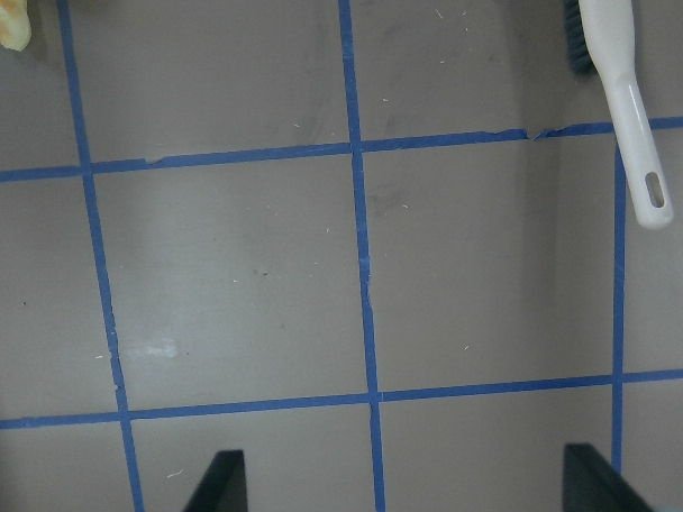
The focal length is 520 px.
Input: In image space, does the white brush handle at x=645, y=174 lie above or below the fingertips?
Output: above
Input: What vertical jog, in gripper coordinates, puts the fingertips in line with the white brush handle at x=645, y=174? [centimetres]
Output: 10.6 cm up
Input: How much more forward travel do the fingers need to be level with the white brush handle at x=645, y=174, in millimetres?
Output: around 246 mm
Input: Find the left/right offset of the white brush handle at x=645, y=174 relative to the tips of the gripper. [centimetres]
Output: 20.0 cm to the right
